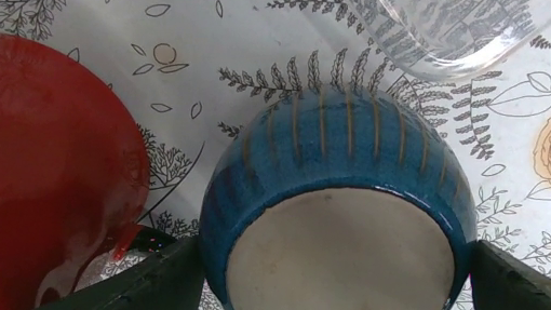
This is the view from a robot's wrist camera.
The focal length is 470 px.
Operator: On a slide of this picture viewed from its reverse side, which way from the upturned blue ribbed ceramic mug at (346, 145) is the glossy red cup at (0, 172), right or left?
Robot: right
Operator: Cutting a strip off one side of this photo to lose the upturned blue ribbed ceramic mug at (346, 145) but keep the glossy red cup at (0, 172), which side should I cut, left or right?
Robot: right
